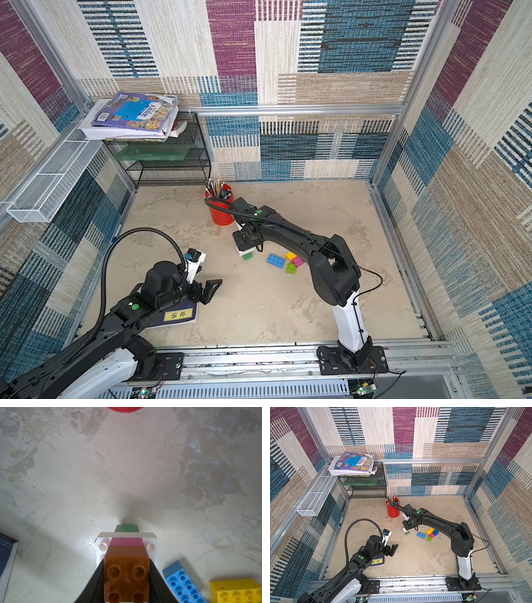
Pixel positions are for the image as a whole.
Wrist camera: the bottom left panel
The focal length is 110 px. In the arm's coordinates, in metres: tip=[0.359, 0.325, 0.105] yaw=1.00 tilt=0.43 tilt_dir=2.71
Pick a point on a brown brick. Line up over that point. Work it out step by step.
Brown brick: pixel (126, 575)
Spot straight below the gripper: (127, 566)
Error right in the image: about 0.000 m
Error up in the image: about 0.001 m
Image right, in the arm's axes = (cos(yaw), sin(yaw)) = (cos(1.00), sin(1.00)) = (0.540, 0.841)
Image up, in the arm's axes = (-sin(yaw), cos(yaw)) = (-0.841, 0.540)
Move = error right * image right + error up * image up = 0.000 * (0.540, 0.841) + 0.001 * (-0.841, 0.540) = (-0.001, 0.001) m
Goal = tip + move = (0.359, 0.325) + (-0.001, 0.001) = (0.358, 0.326) m
Length of the move = sqrt((-0.001)^2 + 0.001^2) = 0.001 m
Lined up before the move (within 0.02 m)? 0.001 < 0.02, so yes
